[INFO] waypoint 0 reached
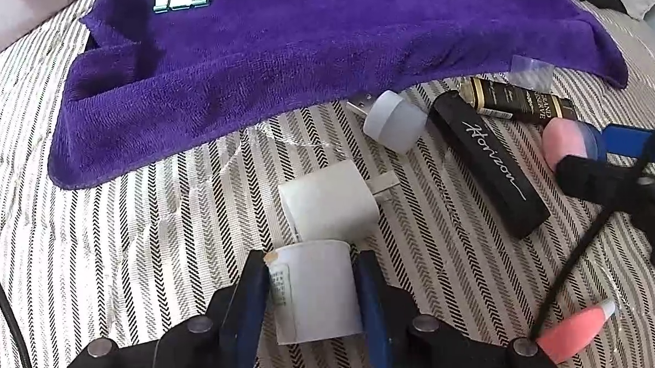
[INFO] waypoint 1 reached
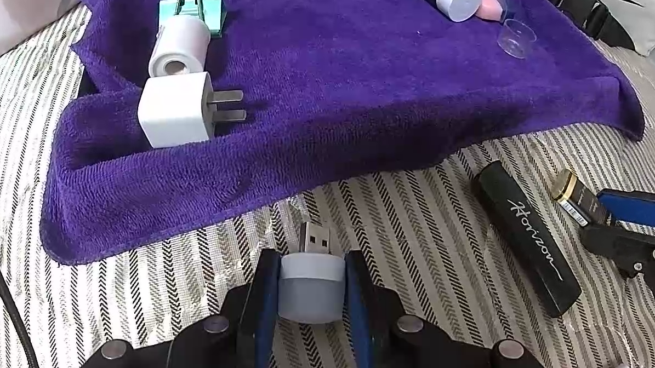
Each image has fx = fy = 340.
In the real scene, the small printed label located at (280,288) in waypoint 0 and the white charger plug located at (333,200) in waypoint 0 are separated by 1.3 in, point to point.
